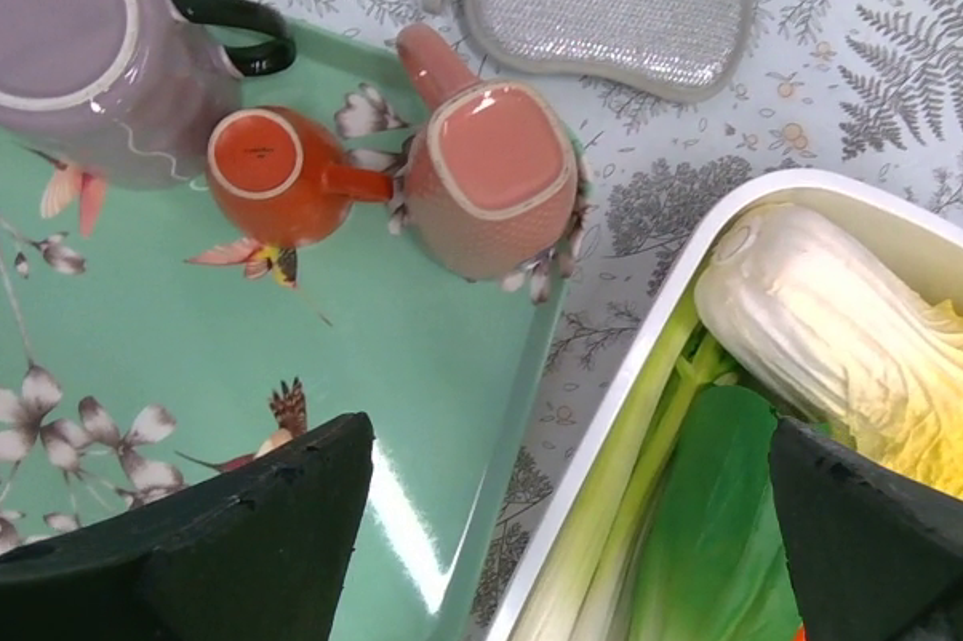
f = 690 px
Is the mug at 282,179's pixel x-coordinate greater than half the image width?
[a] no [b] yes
a

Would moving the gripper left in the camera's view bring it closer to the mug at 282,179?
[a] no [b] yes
b

